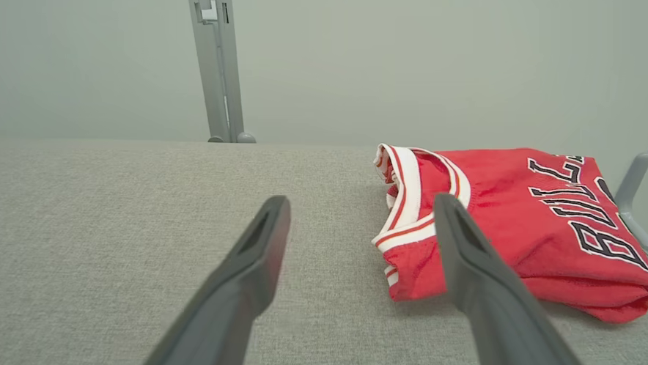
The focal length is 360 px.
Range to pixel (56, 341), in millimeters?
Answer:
225 millimeters
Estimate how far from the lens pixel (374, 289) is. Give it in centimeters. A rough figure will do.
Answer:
26 centimeters
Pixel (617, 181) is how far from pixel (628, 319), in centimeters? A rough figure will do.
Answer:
77 centimeters
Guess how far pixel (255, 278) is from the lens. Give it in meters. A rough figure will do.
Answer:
0.08 meters
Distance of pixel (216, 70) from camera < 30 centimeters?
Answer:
No
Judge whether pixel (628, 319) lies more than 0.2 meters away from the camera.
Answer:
Yes
